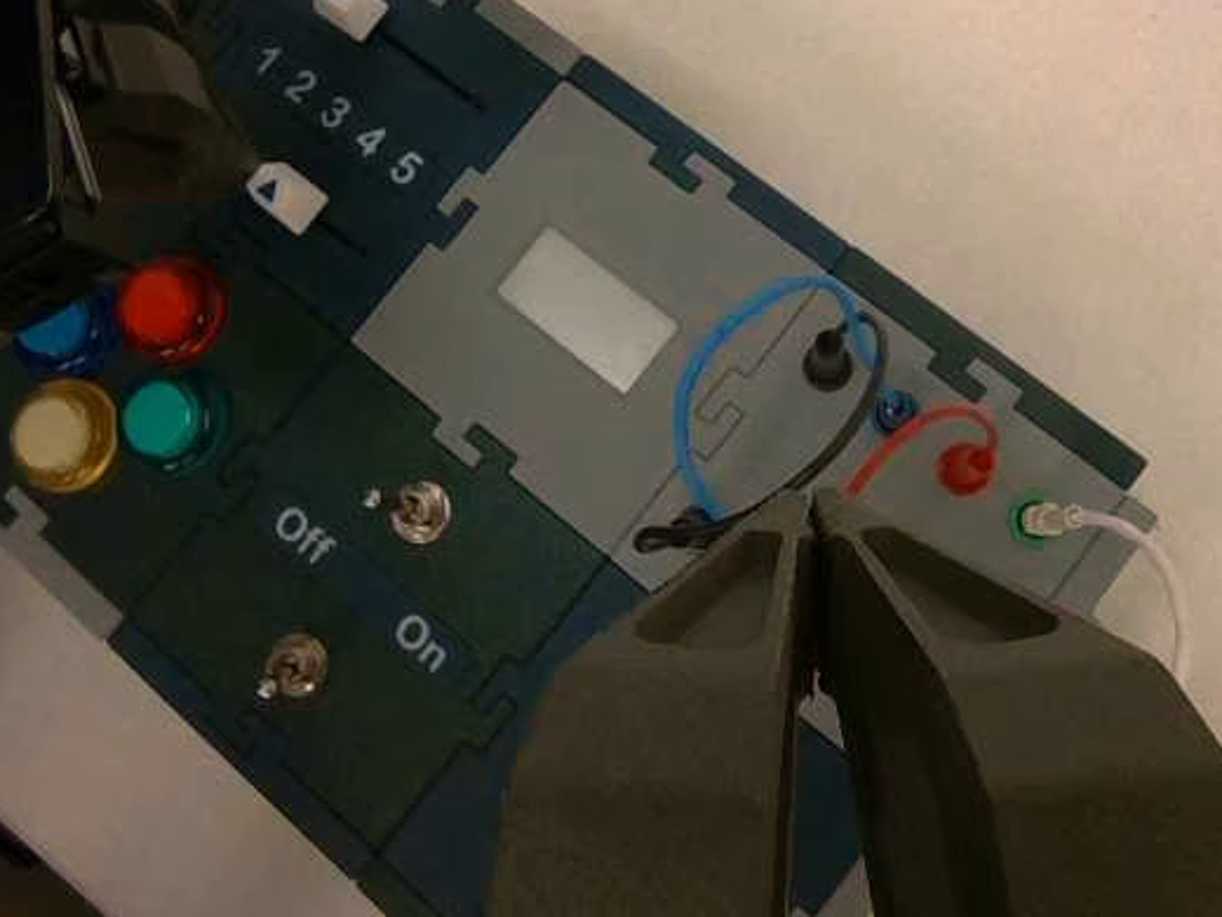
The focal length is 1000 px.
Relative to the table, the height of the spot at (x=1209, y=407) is 0 millimetres.
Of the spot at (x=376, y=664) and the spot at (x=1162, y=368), the spot at (x=376, y=664) is higher.
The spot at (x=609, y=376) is 87 millimetres above the table.
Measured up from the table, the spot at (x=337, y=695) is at 87 millimetres.
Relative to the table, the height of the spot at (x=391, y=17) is 88 millimetres.
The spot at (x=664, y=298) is 87 millimetres above the table.
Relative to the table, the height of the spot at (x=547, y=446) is 87 millimetres.
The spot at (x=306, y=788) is 87 millimetres above the table.
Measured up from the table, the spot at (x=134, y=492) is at 87 millimetres.
